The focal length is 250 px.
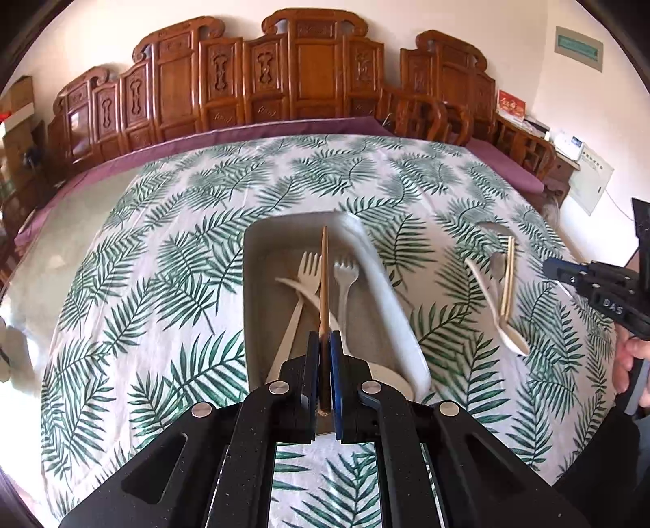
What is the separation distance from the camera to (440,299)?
264 millimetres

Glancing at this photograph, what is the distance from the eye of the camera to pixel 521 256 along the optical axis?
32.4 cm

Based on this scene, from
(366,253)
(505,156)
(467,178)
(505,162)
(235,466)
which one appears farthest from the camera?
(505,156)

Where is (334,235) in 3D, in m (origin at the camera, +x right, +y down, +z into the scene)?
(0.011, -0.046, 0.282)

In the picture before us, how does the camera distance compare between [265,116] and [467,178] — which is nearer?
[467,178]

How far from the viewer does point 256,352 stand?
7.96 inches

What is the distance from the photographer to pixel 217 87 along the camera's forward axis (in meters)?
0.872

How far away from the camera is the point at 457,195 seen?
1.395 ft

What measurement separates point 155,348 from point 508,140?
1.784 meters

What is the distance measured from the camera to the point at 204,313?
239 millimetres

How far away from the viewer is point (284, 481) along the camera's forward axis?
0.472 feet

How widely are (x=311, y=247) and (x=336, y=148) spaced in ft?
1.169

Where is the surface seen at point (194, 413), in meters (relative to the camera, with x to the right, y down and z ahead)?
(-0.041, 0.043, 0.062)

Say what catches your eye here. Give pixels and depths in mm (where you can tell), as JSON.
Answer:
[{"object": "chopstick", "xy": [324, 280]}, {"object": "gray tray", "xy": [260, 244], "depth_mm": 261}]

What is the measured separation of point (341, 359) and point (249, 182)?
397mm

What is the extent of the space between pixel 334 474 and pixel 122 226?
18.71 inches

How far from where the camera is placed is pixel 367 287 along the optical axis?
0.855 ft

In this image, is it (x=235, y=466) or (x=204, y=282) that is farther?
(x=204, y=282)
